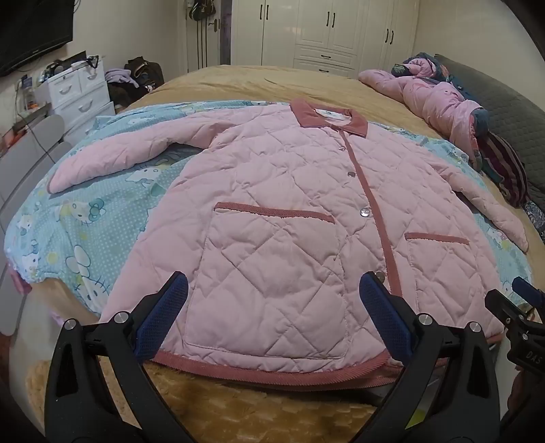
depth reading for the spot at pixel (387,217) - 26.4 centimetres.
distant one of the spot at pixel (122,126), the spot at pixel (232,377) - The spot at pixel (122,126).
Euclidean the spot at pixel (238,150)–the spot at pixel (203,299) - 27.3 centimetres.
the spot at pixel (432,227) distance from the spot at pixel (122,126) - 81.9 centimetres.
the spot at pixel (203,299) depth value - 17.7 centimetres.
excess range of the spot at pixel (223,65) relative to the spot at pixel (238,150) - 103.1 centimetres.
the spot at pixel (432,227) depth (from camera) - 25.1 centimetres.
